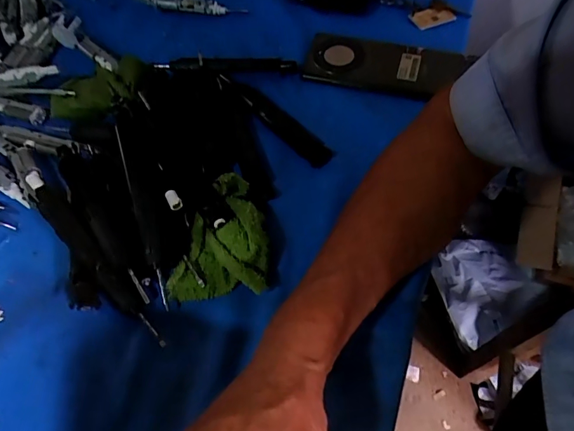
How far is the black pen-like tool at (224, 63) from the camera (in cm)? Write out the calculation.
Edges: (152, 64), (297, 68)
Real span parallel to the image plane ≈ 16.0 cm
Span in pixels = √((297 − 152)² + (68 − 64)²) = 145 px
Focal length ≈ 410 px
Distance from the camera = focal length × real span ÷ span in pixels = 410 × 16.0 ÷ 145 = 45.2 cm
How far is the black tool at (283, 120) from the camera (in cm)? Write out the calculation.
Edges: (220, 74), (327, 163)
Real span parallel to the image plane ≈ 14.1 cm
Span in pixels = √((327 − 220)² + (163 − 74)²) = 139 px
Distance from the camera = focal length × real span ÷ span in pixels = 410 × 14.1 ÷ 139 = 41.6 cm
